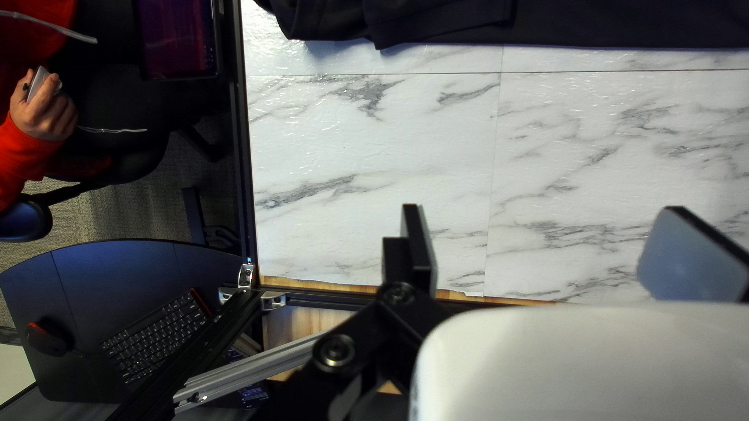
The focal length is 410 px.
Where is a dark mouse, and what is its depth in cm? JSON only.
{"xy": [45, 338], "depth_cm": 92.2}
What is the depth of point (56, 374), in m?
0.970
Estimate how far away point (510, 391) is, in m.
0.066
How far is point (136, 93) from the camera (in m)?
0.901
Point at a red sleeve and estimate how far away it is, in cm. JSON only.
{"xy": [27, 152], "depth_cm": 69.3}
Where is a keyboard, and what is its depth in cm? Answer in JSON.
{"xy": [139, 348], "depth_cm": 88.2}
